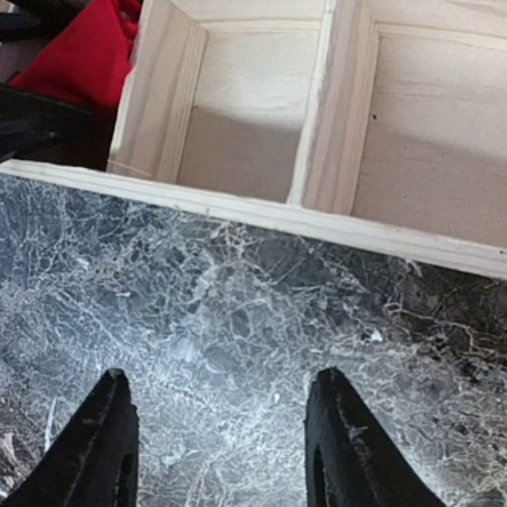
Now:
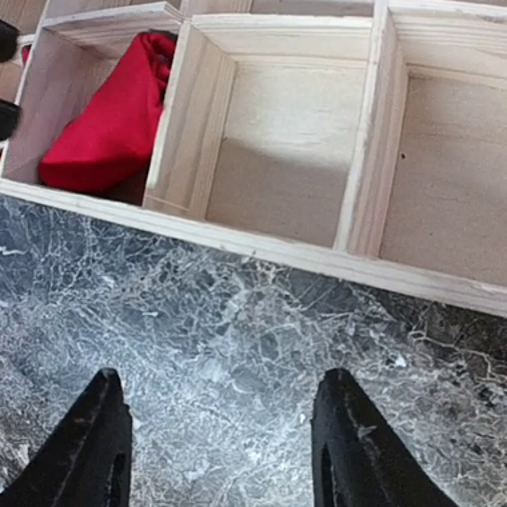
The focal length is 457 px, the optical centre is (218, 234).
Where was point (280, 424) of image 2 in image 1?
[255, 405]
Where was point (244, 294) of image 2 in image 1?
[214, 269]
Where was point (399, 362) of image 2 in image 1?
[375, 336]
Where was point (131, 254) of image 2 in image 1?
[104, 234]
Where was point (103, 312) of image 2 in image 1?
[78, 295]
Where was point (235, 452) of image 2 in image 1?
[210, 435]
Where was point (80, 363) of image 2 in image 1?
[58, 348]
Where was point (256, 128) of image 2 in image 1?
[227, 95]
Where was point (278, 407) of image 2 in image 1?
[251, 387]
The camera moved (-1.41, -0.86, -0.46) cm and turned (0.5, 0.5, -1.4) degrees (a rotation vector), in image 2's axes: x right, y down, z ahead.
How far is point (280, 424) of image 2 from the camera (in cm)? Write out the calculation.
Match in image 1: (255, 405)
Lens distortion: too large to triangulate
Estimated depth ≈ 17.2 cm
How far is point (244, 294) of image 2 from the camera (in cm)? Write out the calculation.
Match in image 1: (214, 269)
Lens distortion: small
With the camera's turn undone = (214, 269) rotated by (-0.5, -0.5, 1.4) degrees = (209, 273)
Shift in x = 209 − 244 = -35 px
Pixels from centre = 209 − 218 = -9 px
Depth = (focal length × move right − pixels from centre × move ahead) / shift = (457 × (-1.41) − (-9) × (-0.46)) / (-35) = (-644.37 − 4.14) / (-35) = -648.51 / (-35) = 18.5 cm
